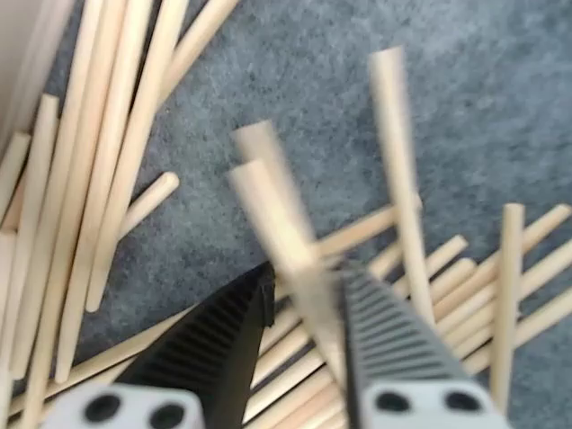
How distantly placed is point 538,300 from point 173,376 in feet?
0.363

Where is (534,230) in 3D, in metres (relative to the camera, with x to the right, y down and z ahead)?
(0.072, 0.005, 0.118)

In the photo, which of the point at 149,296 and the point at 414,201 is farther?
the point at 149,296

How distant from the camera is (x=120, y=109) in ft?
0.357

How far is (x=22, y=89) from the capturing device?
0.359 feet

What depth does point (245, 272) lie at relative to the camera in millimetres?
128

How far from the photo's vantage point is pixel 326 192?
0.120 meters

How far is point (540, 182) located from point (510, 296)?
1.38 inches

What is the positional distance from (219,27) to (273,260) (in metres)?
0.069

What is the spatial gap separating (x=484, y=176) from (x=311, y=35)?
2.40 inches

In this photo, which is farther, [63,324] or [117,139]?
[63,324]

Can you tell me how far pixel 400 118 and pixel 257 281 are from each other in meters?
0.062

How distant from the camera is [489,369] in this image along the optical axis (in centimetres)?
13.6

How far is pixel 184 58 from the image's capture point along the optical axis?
106 mm

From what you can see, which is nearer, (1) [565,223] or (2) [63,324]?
(1) [565,223]

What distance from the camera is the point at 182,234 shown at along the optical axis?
13.0 centimetres

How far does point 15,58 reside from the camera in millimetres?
102

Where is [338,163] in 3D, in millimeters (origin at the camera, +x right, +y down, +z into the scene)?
(15, -15, 115)

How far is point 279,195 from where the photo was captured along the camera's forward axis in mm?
121

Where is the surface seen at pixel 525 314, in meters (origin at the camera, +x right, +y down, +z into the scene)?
(0.076, 0.032, 0.129)
